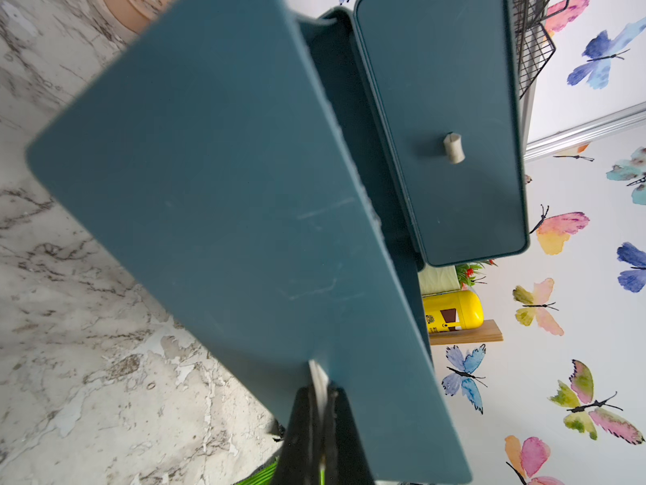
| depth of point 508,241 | 205 millimetres. |
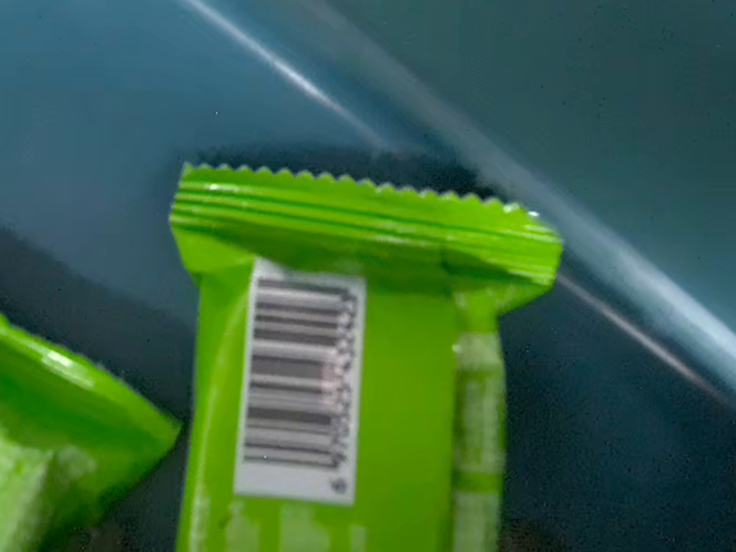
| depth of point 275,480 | 84 millimetres. |
